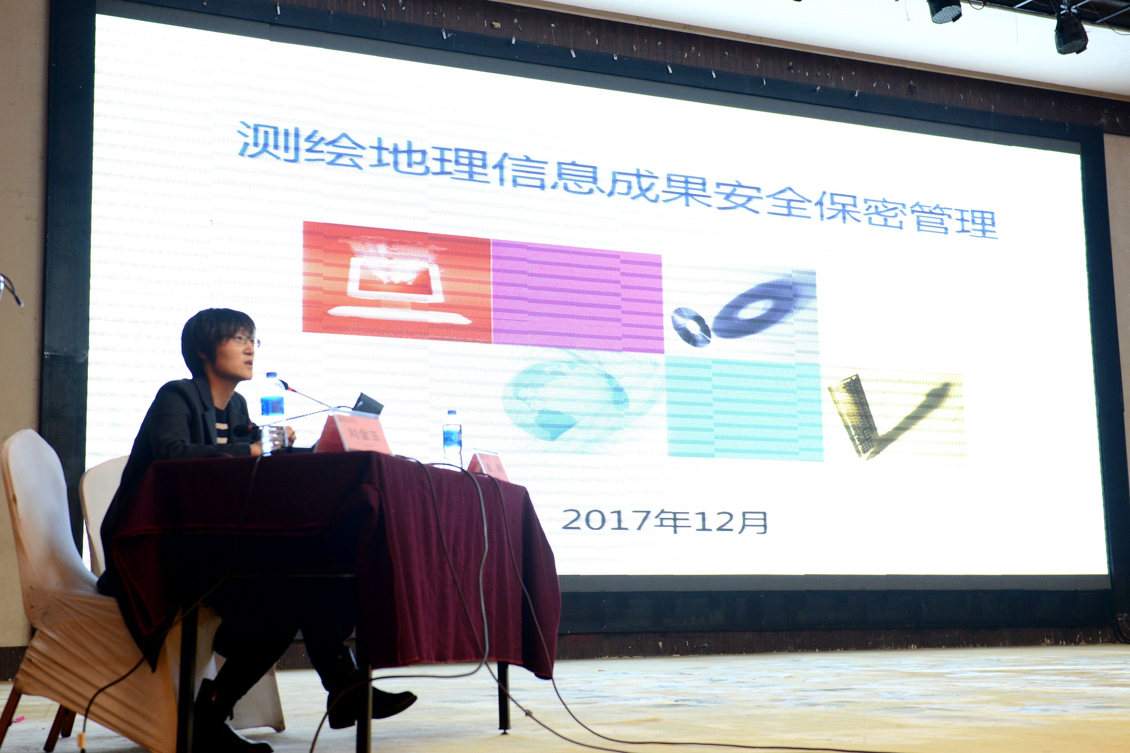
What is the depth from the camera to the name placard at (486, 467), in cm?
395.0
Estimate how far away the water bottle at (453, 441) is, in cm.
395.0
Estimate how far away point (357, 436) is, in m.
2.700
